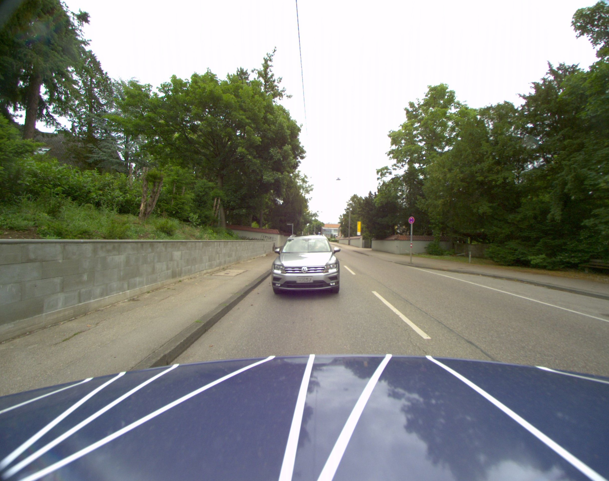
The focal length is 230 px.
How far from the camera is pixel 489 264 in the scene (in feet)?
48.8

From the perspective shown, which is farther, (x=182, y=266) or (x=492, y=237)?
(x=492, y=237)

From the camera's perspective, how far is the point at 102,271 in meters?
4.36

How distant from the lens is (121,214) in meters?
9.88

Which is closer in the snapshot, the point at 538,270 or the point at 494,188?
the point at 538,270

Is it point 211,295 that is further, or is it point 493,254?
point 493,254

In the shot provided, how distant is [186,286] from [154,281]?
1.21 m

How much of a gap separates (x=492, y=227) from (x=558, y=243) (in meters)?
3.17

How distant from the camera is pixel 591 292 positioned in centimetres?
702

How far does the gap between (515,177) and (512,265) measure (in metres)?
5.42

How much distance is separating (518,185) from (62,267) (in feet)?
58.2

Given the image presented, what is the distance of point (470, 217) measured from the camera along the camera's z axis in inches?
575

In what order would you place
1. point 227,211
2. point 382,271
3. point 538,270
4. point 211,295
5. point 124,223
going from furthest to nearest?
point 227,211 > point 538,270 > point 382,271 > point 124,223 > point 211,295

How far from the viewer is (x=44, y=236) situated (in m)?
5.03

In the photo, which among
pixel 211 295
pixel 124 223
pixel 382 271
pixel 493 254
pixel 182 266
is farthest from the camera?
pixel 493 254

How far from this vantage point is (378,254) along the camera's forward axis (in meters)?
22.5

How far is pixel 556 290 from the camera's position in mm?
7335

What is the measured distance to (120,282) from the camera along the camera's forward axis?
4744 millimetres

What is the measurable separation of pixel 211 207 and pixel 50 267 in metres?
12.1

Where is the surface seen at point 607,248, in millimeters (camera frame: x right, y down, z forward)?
(13455, 343, 9568)

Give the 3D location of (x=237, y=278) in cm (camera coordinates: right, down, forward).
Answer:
(-248, 141, 858)

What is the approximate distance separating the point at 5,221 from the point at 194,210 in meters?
8.37

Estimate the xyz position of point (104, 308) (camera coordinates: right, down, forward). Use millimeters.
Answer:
(-3722, 1270, 4389)
